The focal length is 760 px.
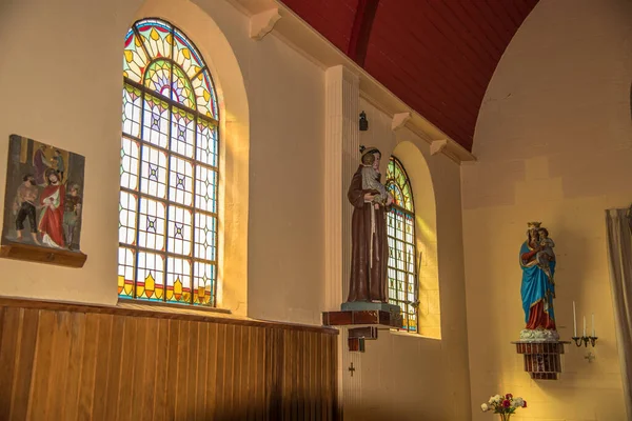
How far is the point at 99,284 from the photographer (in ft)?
18.5

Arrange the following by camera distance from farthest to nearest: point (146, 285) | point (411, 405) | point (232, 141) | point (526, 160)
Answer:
point (526, 160), point (411, 405), point (232, 141), point (146, 285)

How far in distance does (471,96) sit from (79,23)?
8.12 meters

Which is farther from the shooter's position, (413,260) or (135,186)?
(413,260)

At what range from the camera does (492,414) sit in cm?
1177

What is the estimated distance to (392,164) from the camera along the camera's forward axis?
37.1 ft

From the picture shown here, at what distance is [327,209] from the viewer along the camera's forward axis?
28.3ft

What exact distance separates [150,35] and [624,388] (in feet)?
26.3

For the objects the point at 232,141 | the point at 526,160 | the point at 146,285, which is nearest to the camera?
the point at 146,285

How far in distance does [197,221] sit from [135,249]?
94 centimetres

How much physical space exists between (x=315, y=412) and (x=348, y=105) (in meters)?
3.56

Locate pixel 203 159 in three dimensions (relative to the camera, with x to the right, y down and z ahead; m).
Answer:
(-1.10, -0.50, 7.39)

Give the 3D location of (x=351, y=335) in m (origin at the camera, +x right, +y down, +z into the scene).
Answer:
(0.39, 1.39, 8.43)

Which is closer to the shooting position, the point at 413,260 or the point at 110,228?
the point at 110,228

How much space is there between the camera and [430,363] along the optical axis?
10.8 meters

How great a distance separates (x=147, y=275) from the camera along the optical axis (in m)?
6.45

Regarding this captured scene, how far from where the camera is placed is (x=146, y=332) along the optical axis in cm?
579

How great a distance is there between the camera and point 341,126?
880 cm

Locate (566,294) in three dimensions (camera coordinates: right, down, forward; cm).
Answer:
(383, 128, 1159)

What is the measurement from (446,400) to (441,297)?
1.52 metres

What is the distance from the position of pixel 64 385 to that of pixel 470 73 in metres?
8.97

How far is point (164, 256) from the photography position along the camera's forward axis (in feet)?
21.8

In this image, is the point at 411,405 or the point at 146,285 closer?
the point at 146,285
